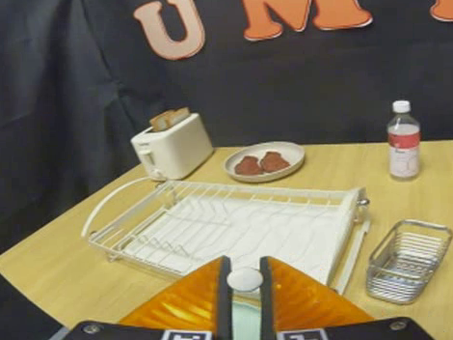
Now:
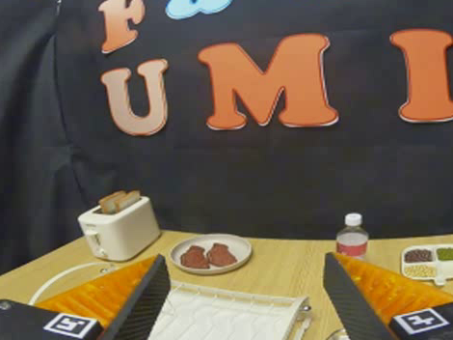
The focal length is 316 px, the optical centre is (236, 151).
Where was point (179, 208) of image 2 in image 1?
[229, 123]
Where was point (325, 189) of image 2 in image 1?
[371, 90]
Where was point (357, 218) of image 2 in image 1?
[405, 105]
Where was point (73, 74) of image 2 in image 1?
[105, 17]
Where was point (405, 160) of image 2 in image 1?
[444, 58]
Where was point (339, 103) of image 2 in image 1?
[370, 6]
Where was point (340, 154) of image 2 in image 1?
[381, 53]
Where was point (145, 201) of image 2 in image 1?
[194, 117]
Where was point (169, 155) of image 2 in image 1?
[212, 74]
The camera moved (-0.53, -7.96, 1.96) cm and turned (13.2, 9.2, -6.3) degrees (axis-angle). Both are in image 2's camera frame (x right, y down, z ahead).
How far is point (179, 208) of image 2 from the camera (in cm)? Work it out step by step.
Same point in image 1: (229, 123)
Lens distortion: too large to triangulate
Depth ≈ 102.5 cm
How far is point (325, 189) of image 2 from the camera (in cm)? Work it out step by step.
Same point in image 1: (371, 90)
Lens distortion: too large to triangulate
Depth ≈ 82.4 cm
